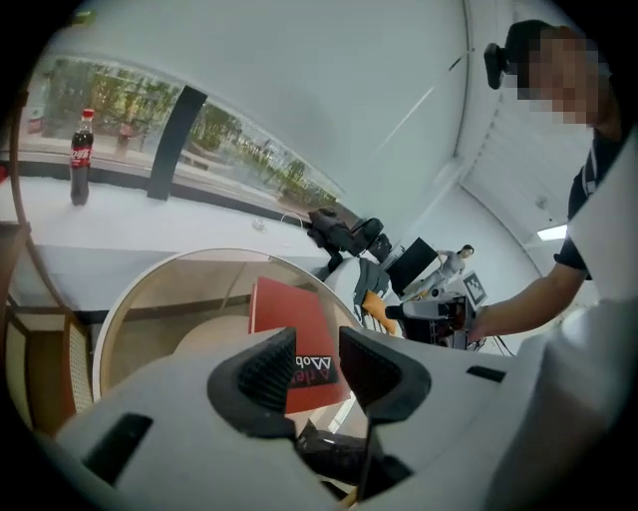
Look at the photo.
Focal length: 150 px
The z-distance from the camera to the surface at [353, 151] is 26.3 inches.
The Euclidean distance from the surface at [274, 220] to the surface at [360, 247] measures 30.6 inches.
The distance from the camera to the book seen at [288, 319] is 10.5 inches.
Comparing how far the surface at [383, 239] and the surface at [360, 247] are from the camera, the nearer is the surface at [360, 247].
